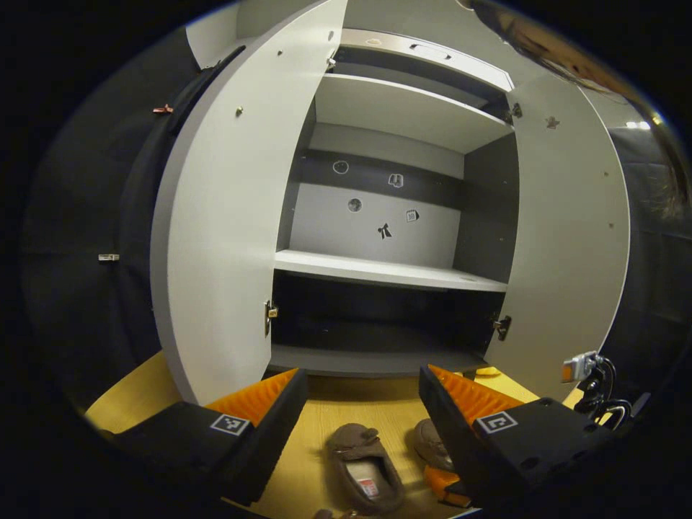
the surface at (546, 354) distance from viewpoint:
9.7 in
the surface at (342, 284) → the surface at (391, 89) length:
22.5 in
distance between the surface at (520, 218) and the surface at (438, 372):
17.4 in
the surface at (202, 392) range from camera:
4.8 in
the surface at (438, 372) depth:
4.8 in
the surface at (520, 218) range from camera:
15.0 in
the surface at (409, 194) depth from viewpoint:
24.7 in
